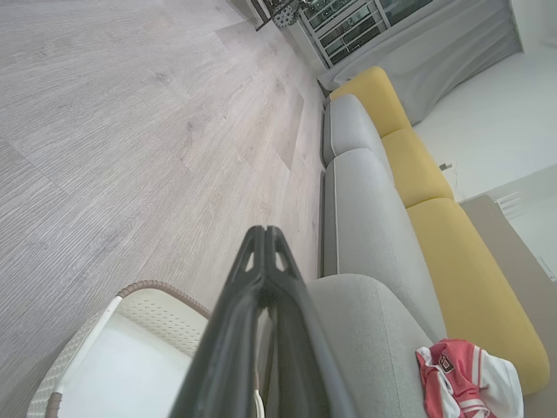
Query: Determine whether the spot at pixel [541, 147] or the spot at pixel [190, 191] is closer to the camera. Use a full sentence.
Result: The nearer to the camera, of the spot at pixel [541, 147] and the spot at pixel [190, 191], is the spot at pixel [190, 191].
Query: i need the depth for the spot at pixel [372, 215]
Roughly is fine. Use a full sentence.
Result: Relative to the camera, the spot at pixel [372, 215] sits at a depth of 1.27m.
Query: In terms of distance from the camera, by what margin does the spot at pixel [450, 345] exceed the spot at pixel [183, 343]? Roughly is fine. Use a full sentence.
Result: Subtracting the depth of the spot at pixel [183, 343] from that of the spot at pixel [450, 345] gives 0.09m.
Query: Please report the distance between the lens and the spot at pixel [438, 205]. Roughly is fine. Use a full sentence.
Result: The range from the camera to the spot at pixel [438, 205] is 1.90m.
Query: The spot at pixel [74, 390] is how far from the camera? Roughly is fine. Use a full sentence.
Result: Relative to the camera, the spot at pixel [74, 390] sits at a depth of 0.35m.
